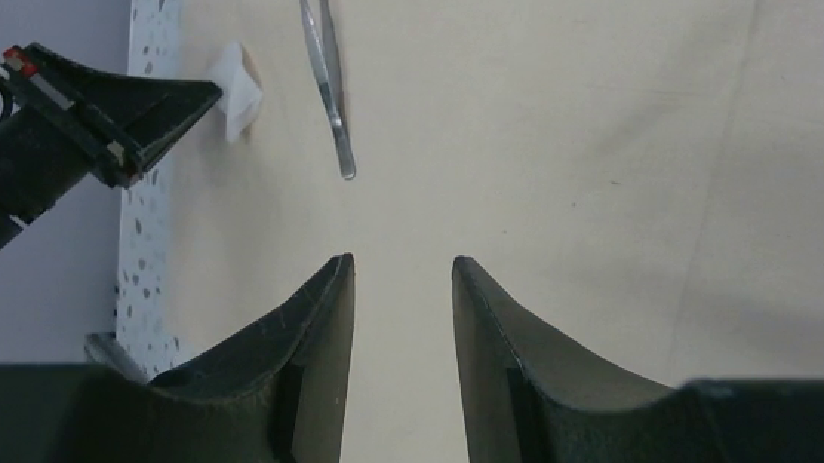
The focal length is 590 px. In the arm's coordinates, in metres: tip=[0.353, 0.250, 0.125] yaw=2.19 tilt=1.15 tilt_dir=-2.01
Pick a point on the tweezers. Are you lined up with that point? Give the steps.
Tweezers: pixel (325, 52)
Where the gripper would land if it went straight down: (609, 256)
Error right in the picture ≈ -0.171 m
Error up in the picture ≈ 0.113 m
Picture right, in the arm's axes = (cos(yaw), sin(yaw)) = (cos(2.19), sin(2.19)) = (-0.580, 0.814)
Picture up, in the arm's axes = (-sin(yaw), cos(yaw)) = (-0.814, -0.580)
Move = error right × picture right + error up × picture up = -0.171 × (-0.580, 0.814) + 0.113 × (-0.814, -0.580) = (0.007, -0.205) m
Target = tip + move = (0.353, 0.250) + (0.007, -0.205) = (0.360, 0.045) m
Distance to move = √(0.007² + (-0.205)²) = 0.205 m
Lined up (within 0.02 m)? 0.205 ≥ 0.02, so no
